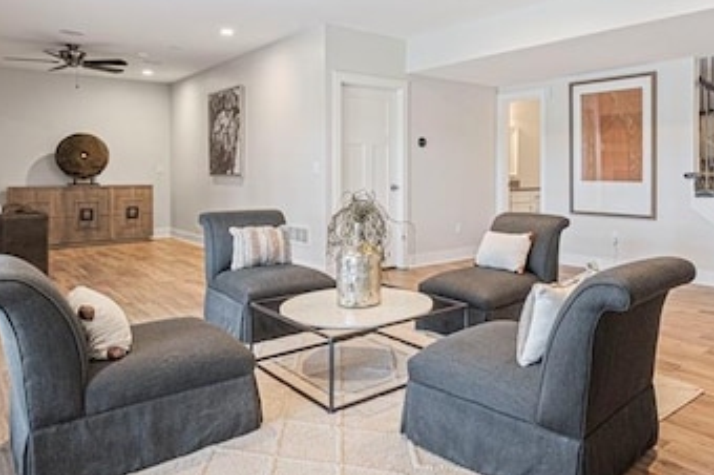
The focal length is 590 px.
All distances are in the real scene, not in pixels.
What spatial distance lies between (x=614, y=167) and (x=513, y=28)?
7.00 ft

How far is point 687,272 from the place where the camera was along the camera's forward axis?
2.12 m

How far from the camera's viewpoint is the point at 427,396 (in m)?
2.55

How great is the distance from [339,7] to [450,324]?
10.3 ft

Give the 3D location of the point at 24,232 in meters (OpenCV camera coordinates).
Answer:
(-3.19, -0.11, 6.38)

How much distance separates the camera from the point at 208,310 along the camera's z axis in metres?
4.49

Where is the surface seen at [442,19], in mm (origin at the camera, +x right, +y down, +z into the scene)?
(865, -2194, 5664)

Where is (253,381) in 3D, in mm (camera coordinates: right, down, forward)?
(-433, 617, 2813)

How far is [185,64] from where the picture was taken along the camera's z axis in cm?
863

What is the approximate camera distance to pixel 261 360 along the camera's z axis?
149 inches

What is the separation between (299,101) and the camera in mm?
6570

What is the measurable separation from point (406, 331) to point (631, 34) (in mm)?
2968

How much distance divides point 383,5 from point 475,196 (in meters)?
3.09

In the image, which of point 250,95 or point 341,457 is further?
point 250,95

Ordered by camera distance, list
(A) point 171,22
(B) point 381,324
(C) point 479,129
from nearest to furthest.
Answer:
(B) point 381,324 → (A) point 171,22 → (C) point 479,129

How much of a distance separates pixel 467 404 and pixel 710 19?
345 cm

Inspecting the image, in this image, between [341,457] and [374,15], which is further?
[374,15]

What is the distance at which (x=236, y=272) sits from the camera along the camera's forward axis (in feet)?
14.1

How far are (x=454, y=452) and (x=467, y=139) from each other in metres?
5.43

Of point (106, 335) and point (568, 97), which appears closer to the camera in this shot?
point (106, 335)

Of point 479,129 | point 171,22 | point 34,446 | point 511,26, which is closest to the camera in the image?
point 34,446

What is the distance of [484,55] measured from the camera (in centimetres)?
557

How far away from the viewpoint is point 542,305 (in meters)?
2.20
